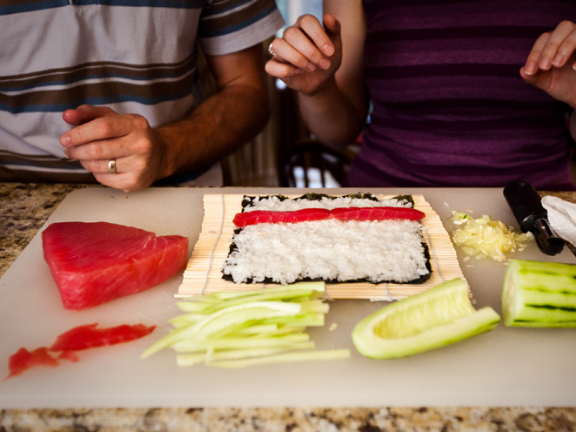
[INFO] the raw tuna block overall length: 13 centimetres
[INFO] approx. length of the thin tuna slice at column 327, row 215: 20 centimetres
